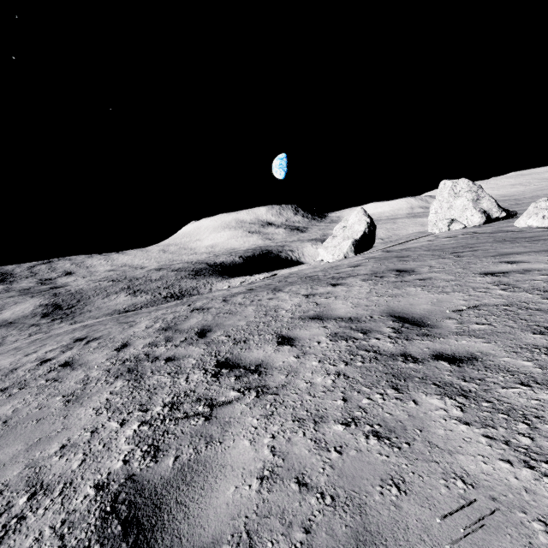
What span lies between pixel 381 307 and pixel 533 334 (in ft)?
7.42

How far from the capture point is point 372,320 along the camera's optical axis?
15.1 ft

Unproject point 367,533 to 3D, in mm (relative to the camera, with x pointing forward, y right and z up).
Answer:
(1415, 484, -1342)

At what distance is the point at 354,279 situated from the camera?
8273 mm

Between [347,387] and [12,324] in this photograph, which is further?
[12,324]

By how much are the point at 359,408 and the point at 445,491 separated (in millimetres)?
897

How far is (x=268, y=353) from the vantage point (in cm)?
410

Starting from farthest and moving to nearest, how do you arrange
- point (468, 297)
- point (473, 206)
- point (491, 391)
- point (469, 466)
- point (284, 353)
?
point (473, 206) → point (468, 297) → point (284, 353) → point (491, 391) → point (469, 466)

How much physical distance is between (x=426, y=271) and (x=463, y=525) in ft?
22.6

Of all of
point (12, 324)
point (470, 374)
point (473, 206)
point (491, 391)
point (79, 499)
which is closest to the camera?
point (79, 499)

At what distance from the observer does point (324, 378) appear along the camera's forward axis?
9.95ft

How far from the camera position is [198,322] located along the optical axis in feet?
23.9

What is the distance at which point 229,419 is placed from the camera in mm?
2623

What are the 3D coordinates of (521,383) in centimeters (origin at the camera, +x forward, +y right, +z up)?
(234, 212, -93)

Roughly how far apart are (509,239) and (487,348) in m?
9.98

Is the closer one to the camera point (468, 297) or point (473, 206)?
point (468, 297)

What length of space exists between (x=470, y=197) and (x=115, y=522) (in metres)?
35.6

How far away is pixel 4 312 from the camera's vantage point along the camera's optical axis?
71.9 meters

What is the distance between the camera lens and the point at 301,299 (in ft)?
24.2

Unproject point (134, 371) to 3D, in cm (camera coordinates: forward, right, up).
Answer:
(451, -229, -160)

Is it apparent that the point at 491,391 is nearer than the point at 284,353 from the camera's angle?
Yes

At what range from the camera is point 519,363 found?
2.62 m

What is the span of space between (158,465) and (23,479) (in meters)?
1.28
